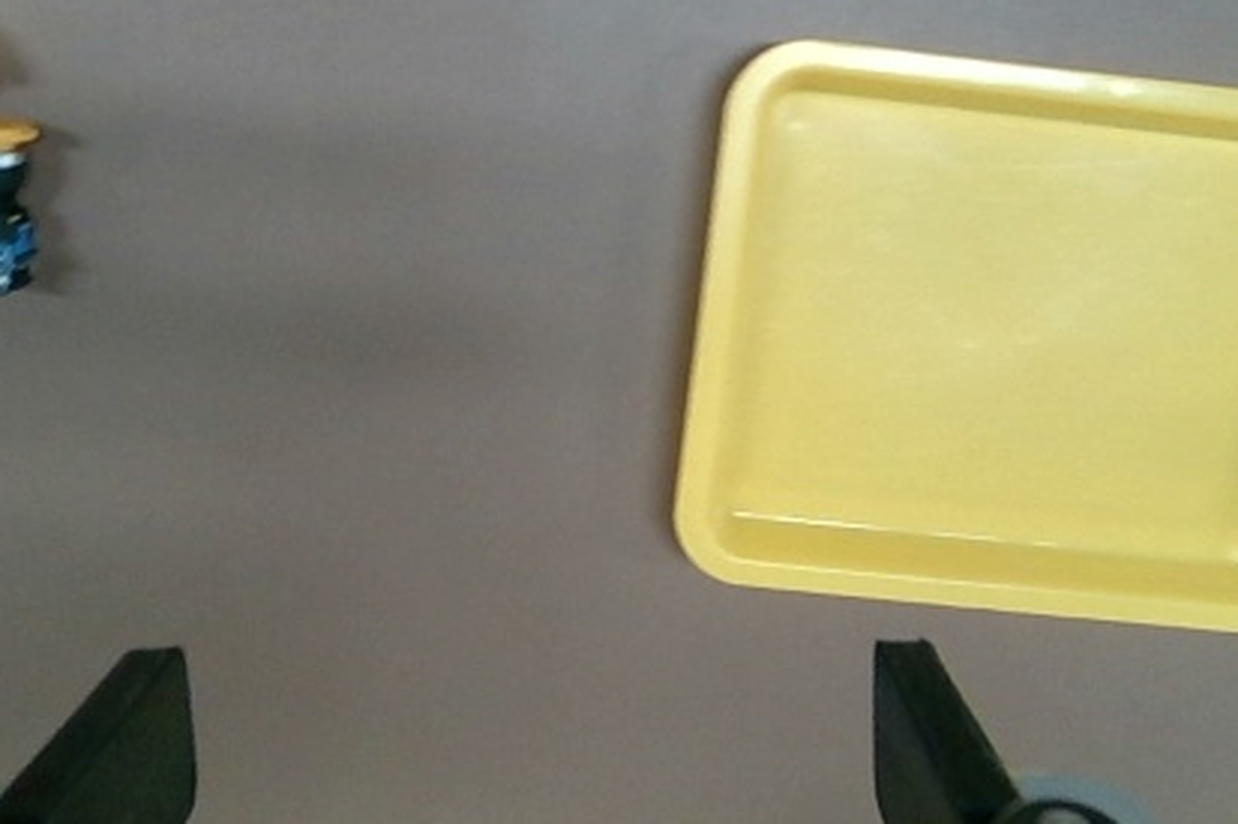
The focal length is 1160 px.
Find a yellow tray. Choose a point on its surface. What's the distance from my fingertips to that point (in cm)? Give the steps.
Where the fingertips would meet: at (533, 663), depth ≈ 16.4 cm
Yellow tray: at (1053, 334), depth ≈ 56.8 cm
Forward = object depth − fingertip depth = 56.8 − 16.4 = 40.4 cm
Right of the fingertips ≈ 22.9 cm
Down from the fingertips ≈ -1.4 cm
Straight-line distance = √(forward² + right² + down²) = √(40.4² + 22.9² + (-1.4)²) = 46.5 cm
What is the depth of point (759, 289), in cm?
56.2
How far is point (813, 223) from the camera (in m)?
0.557
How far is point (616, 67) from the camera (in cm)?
54.4
